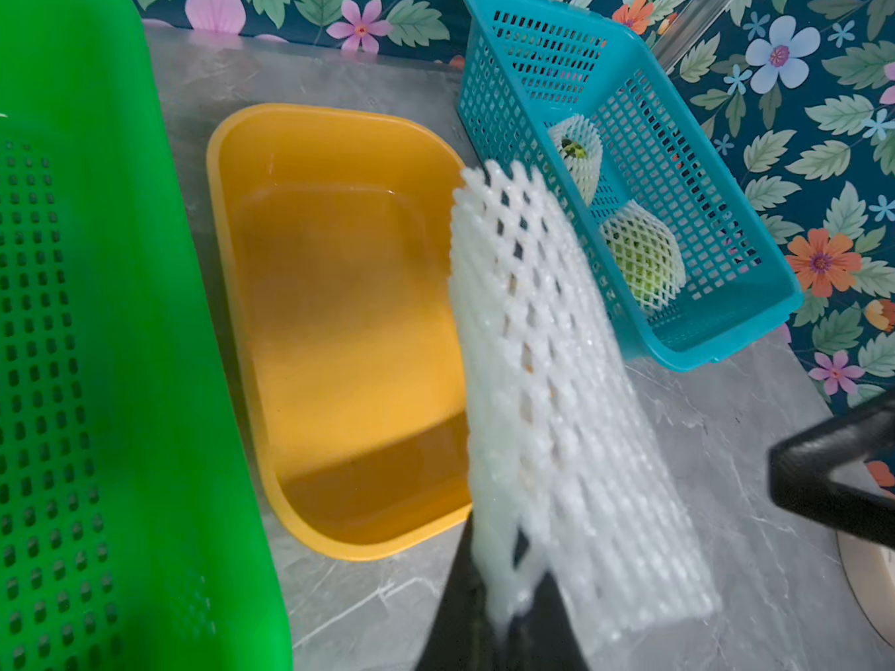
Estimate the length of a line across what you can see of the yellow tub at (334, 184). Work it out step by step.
Physical span ≈ 24.2 cm
Edges: (333, 109), (344, 559)
Span in the image = sqrt((344 - 333)^2 + (559 - 109)^2) = 450 px
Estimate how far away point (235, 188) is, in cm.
28.4
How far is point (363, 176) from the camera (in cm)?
34.3
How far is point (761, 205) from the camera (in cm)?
65.6
